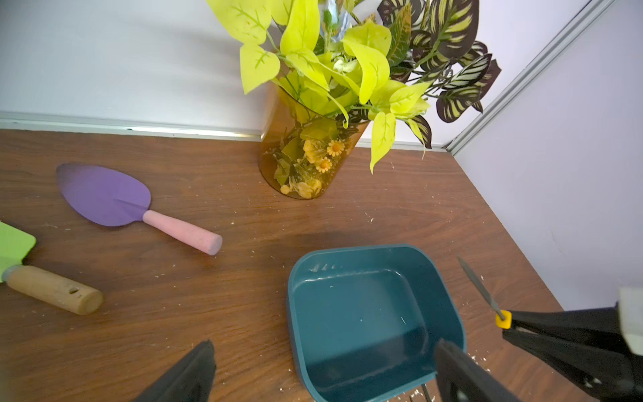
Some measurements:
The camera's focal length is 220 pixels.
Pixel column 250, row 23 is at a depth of 19.8 cm.
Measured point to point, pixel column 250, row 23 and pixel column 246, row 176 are 22.8 cm apart.
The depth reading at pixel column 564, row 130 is 54.5 cm.
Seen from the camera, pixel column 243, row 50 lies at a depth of 17.9 cm.
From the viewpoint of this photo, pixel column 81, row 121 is 33.5 cm away.
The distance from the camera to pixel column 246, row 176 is 39.4 cm.
